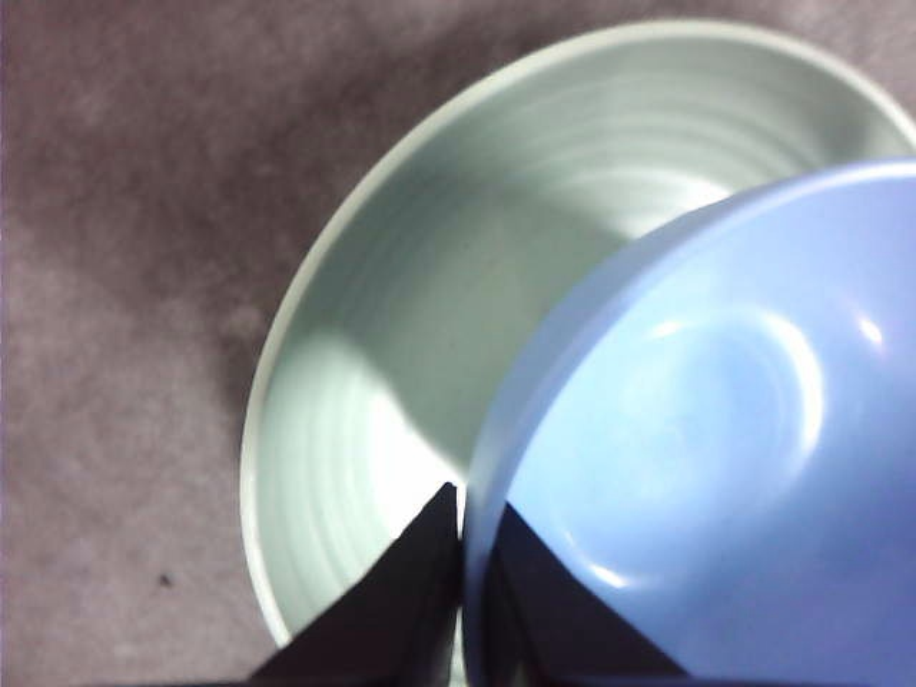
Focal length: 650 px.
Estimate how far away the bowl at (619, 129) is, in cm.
13.9
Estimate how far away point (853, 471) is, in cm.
16.7
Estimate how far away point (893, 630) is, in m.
0.156
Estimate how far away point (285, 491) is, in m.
0.143
